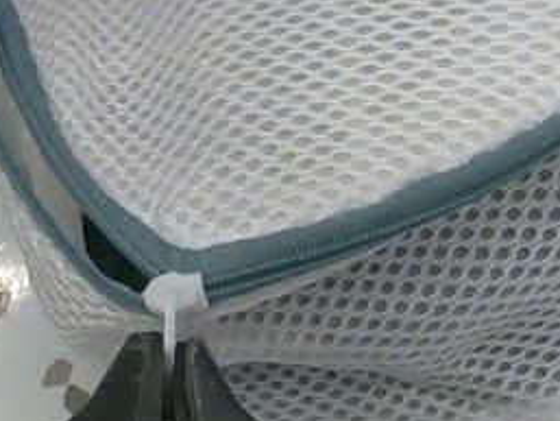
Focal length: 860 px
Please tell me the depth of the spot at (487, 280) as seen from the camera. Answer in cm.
Close to 17.7 centimetres.
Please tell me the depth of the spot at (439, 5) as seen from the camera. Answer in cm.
Close to 17.2 centimetres.
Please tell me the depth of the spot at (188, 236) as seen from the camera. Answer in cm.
Close to 15.3 centimetres.
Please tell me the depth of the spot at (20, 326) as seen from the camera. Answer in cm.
Close to 26.0 centimetres.
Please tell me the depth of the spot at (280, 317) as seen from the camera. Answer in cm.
Close to 16.8 centimetres.
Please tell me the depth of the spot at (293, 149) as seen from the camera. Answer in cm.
Close to 15.9 centimetres.
